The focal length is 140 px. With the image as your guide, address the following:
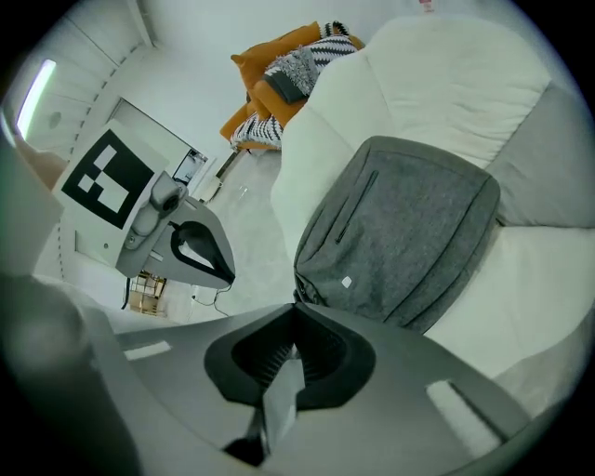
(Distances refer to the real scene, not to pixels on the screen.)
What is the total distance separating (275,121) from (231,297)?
1.01 m

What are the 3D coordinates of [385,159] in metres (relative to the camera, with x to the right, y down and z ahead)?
(0.165, -0.144, 0.218)

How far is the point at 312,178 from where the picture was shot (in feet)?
1.30

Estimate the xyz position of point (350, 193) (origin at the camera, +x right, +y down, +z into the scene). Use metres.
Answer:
(0.109, -0.087, 0.271)

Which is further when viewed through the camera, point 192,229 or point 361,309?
point 361,309

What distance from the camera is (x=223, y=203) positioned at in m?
1.64

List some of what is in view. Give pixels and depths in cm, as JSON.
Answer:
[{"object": "backpack", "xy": [400, 233], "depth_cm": 18.4}]

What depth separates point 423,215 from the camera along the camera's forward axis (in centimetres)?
15.9

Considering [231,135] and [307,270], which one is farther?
[231,135]

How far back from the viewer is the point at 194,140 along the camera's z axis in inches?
79.33

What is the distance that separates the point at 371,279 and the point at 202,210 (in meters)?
0.27

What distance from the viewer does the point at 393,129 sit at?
11.39 inches

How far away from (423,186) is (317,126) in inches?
14.17

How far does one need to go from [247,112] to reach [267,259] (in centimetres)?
194.2

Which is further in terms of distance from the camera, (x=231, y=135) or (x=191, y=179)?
(x=191, y=179)

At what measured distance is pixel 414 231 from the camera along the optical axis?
16.9 cm

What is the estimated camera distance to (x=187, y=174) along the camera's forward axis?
240.9 centimetres

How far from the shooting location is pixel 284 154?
0.45 metres
